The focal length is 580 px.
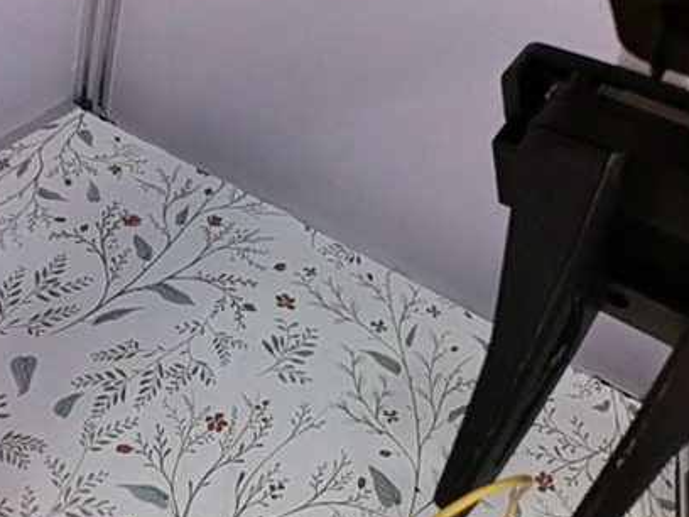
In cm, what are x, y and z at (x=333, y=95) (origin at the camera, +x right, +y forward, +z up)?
(-1.1, 52.4, 15.2)

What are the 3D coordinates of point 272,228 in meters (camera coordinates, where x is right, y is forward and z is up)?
(-0.065, 0.520, 0.027)

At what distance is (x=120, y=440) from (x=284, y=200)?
1.099ft

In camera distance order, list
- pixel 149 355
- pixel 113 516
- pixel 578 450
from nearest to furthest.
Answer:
1. pixel 113 516
2. pixel 149 355
3. pixel 578 450

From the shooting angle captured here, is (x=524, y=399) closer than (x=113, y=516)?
Yes

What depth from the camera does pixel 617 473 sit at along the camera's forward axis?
0.282ft

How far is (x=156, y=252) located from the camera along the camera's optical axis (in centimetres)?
45.0

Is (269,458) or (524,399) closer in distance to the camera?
(524,399)

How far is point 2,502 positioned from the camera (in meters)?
0.268

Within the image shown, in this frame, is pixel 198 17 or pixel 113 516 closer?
pixel 113 516

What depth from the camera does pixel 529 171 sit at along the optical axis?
113 mm

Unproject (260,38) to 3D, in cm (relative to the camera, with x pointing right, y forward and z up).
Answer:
(-8.1, 51.8, 20.9)

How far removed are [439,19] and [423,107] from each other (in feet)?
0.268

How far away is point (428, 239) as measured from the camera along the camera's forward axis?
1.859 ft

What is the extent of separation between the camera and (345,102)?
52.4 centimetres

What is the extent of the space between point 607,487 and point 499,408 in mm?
25

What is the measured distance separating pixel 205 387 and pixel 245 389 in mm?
28

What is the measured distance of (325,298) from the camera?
47.6 centimetres

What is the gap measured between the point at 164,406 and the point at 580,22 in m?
0.423

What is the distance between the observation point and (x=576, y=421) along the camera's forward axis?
45.9 cm

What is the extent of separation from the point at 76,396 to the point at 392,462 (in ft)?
0.709

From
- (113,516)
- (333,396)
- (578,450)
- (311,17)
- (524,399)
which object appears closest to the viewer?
(524,399)

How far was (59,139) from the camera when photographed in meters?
0.515
